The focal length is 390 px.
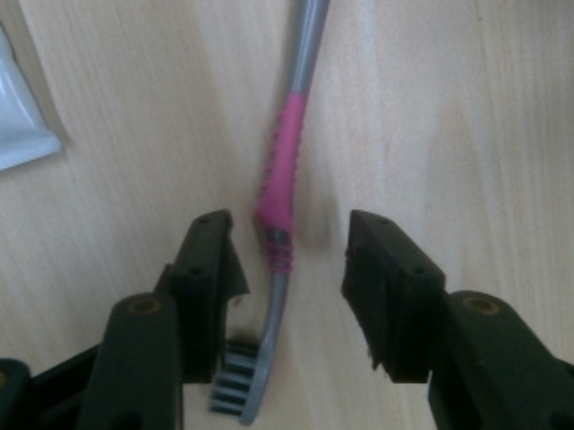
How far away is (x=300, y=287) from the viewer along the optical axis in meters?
0.129

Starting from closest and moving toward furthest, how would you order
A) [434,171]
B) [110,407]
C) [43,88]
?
[110,407] < [43,88] < [434,171]

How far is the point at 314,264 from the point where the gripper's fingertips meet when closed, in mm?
20

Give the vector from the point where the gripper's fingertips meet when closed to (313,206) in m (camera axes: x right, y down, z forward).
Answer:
(0.009, -0.009, 0.009)

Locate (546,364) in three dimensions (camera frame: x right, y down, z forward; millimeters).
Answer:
(35, 20, 56)

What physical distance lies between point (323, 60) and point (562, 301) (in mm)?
116

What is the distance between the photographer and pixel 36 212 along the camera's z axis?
112 millimetres

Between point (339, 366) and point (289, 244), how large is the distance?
51 mm

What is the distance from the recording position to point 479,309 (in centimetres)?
6.8

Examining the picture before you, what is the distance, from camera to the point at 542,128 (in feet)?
0.406

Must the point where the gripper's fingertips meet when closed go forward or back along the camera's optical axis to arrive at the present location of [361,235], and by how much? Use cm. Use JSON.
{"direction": "back", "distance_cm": 2.1}

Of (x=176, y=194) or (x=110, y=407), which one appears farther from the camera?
(x=176, y=194)

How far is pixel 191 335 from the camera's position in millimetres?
71

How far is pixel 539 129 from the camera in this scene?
124mm

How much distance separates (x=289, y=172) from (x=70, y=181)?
6.5 cm

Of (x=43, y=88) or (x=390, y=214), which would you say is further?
(x=390, y=214)

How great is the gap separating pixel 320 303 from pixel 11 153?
10.3 cm

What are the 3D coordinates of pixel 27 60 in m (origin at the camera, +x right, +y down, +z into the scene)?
(-0.071, -0.043, 0.101)

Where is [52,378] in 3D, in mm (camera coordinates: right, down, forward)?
(-37, 26, 59)

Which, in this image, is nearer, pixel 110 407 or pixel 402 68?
pixel 110 407

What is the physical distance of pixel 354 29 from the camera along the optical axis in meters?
0.109

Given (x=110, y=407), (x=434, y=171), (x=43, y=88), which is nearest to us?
(x=110, y=407)

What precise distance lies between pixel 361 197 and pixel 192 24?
70 mm

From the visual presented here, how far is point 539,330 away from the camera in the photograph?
14.4 cm

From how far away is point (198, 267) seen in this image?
72mm

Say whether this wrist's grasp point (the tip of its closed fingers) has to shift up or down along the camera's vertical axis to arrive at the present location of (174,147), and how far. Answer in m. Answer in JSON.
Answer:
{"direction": "up", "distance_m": 0.026}
